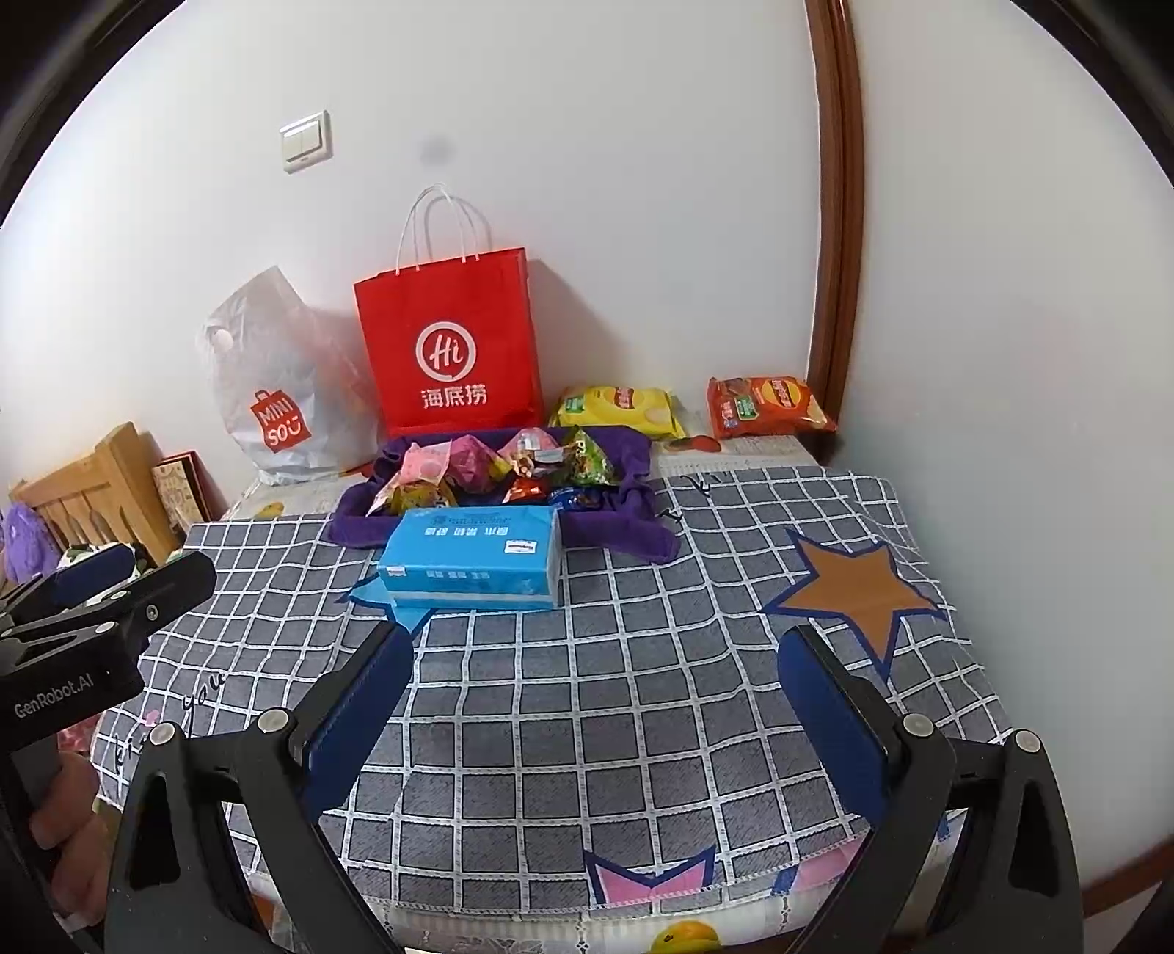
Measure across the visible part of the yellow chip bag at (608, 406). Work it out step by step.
Actual size ≈ 17.3 cm
Opposite edges: (560, 399), (679, 418)
Size in pixels = √((679 − 560)² + (418 − 399)²) = 121 px
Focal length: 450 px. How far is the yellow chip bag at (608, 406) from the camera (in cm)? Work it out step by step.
Depth = focal length × actual size ÷ size in pixels = 450 × 17.3 ÷ 121 = 64.3 cm
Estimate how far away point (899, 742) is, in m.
0.059
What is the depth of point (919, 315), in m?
0.438
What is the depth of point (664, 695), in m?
0.305
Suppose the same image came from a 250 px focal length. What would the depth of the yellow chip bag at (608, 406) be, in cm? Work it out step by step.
Depth = focal length × actual size ÷ size in pixels = 250 × 17.3 ÷ 121 = 35.7 cm
